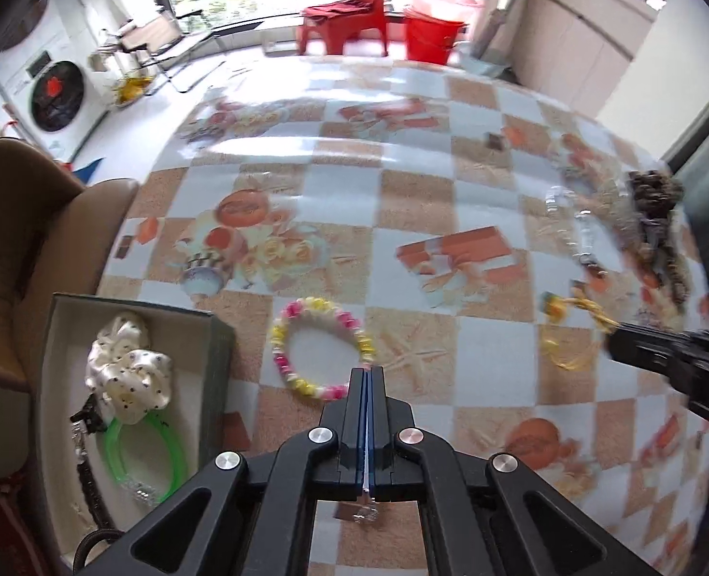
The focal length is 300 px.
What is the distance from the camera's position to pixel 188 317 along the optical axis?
0.180 m

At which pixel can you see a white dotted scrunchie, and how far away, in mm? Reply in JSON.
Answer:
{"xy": [124, 371], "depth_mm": 141}

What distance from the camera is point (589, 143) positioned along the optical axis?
0.271 meters

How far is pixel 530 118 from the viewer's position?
0.916 ft

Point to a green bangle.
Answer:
[139, 457]

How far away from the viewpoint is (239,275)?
21.7 cm

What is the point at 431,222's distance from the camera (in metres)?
0.231

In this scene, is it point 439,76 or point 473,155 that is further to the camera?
point 439,76

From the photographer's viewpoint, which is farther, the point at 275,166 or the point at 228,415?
the point at 275,166

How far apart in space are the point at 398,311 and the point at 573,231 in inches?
7.70

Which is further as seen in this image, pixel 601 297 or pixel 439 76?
pixel 439 76

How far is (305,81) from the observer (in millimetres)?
301

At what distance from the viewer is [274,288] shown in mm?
213

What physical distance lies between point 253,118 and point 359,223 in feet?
0.626

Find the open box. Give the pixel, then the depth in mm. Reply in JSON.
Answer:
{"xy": [216, 356], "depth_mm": 171}

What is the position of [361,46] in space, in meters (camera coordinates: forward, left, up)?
(1.330, -0.017, 1.431)

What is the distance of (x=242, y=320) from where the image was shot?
20.5 centimetres

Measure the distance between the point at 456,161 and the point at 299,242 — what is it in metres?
0.167

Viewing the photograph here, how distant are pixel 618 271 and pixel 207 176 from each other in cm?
42.5

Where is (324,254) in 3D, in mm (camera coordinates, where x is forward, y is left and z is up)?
(222, 22, 25)
